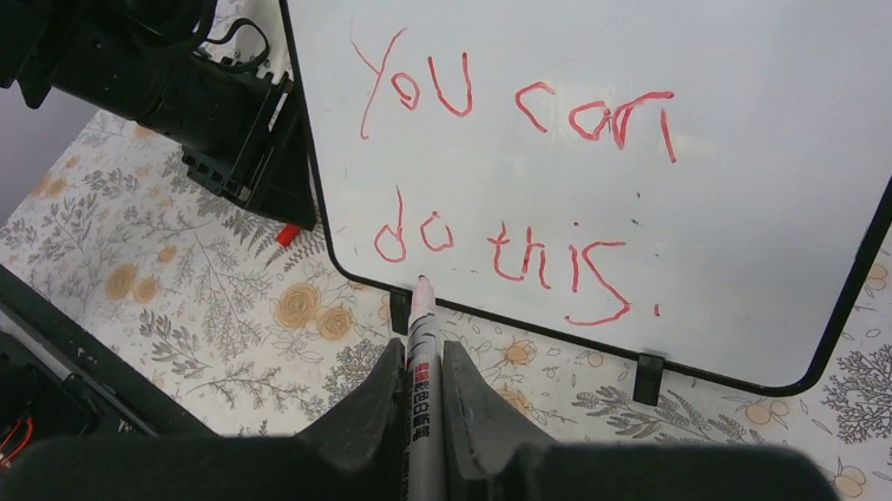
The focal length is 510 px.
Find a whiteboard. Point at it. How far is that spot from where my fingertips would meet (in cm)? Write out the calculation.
Where the fingertips would meet: at (428, 351), depth: about 14.9 cm
Whiteboard: at (674, 134), depth: about 21.5 cm
Forward = object depth - fingertip depth = 21.5 - 14.9 = 6.6 cm
Right of the fingertips: about 10.4 cm
Down from the fingertips: about -8.4 cm
Distance = sqrt(forward^2 + right^2 + down^2) = sqrt(6.6^2 + 10.4^2 + (-8.4)^2) = 14.9 cm
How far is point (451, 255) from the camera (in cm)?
31.2
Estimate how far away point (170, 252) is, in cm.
48.6
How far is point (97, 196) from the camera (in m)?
0.57
